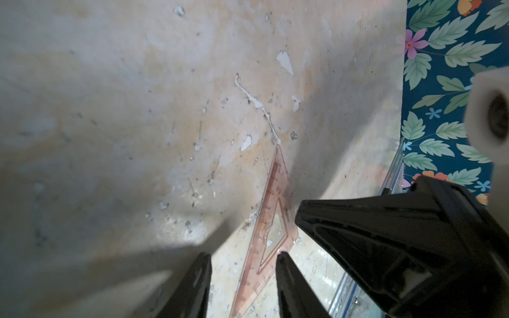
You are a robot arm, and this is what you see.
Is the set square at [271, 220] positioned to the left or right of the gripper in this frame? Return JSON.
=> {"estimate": "right"}
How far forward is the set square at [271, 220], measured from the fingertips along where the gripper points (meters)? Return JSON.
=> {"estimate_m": 0.041}
